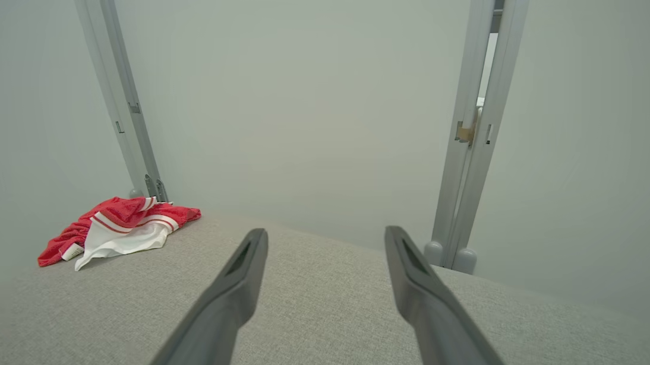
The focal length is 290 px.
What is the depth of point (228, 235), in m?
0.46
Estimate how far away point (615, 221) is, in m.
0.48
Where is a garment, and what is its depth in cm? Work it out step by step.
Location: (126, 226)
Edge pixels: (109, 200), (124, 254)
Span in pixels = sqrt((124 - 109)^2 + (254 - 200)^2) = 56 px
True span ≈ 8.0 cm
Depth = focal length * true span / span in pixels = 290 * 8.0 / 56 = 41.4 cm
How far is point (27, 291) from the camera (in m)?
0.35
